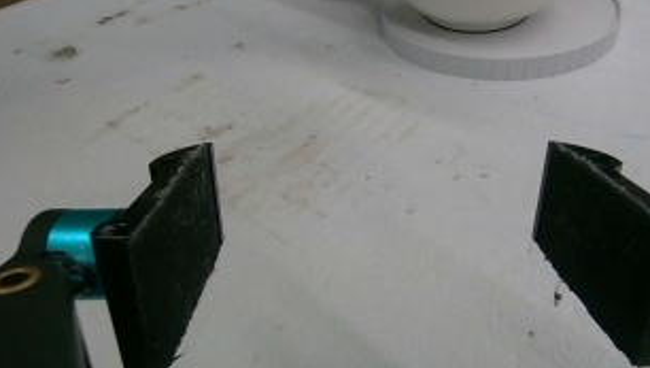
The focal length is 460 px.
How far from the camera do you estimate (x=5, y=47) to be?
43.8 cm

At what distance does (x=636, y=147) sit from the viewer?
0.226 m

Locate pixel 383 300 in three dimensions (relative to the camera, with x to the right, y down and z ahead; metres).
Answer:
(0.023, 0.046, 0.181)

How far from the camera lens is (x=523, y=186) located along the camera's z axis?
21.7 cm

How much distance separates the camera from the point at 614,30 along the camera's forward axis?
29.8 cm

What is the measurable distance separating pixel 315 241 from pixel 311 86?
0.452 ft

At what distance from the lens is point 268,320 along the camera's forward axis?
0.182 m

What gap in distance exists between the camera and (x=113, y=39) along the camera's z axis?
41.8 centimetres

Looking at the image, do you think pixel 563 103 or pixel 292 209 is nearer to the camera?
pixel 292 209

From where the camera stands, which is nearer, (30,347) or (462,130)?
(30,347)

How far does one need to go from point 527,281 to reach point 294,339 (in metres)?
0.094

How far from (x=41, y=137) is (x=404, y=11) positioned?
269mm

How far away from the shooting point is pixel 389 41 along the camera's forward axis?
0.336 m

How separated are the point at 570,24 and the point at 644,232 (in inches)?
11.23

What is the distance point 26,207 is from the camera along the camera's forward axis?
0.839ft

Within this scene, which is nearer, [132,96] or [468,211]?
[468,211]

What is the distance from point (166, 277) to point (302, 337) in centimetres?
10.1

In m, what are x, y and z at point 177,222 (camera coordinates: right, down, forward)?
(-0.029, 0.008, 0.091)

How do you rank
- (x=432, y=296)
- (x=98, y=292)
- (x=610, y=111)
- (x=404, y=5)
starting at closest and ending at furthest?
1. (x=98, y=292)
2. (x=432, y=296)
3. (x=610, y=111)
4. (x=404, y=5)

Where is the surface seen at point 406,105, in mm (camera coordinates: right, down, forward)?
(50, -48, 281)

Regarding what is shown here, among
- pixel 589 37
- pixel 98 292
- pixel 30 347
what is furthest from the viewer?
pixel 589 37

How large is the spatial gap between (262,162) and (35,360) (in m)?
0.205

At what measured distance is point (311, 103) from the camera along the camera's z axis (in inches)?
11.70
